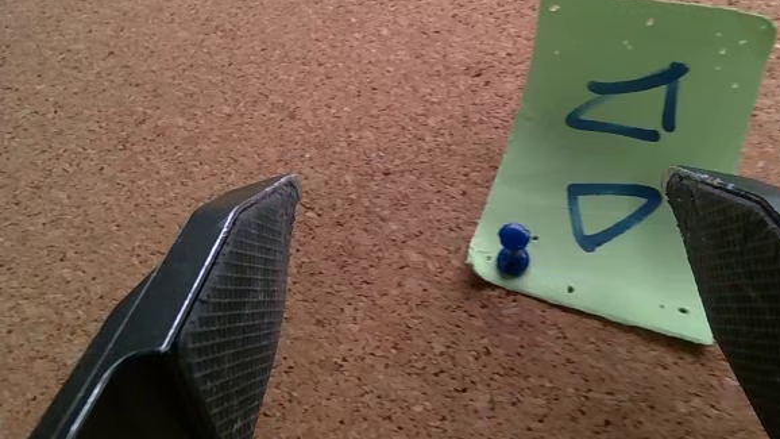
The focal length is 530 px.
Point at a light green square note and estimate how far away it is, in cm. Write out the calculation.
Position in the image: (626, 156)
Endpoints: (586, 312), (651, 0)
Apparent size = sqrt((651 - 586)^2 + (312 - 0)^2) = 319 px
Actual size: about 7.2 cm
Depth = focal length * actual size / apparent size = 530 * 7.2 / 319 = 12.0 cm
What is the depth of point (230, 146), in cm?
15.0
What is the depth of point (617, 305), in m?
0.111
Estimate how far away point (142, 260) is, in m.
0.129
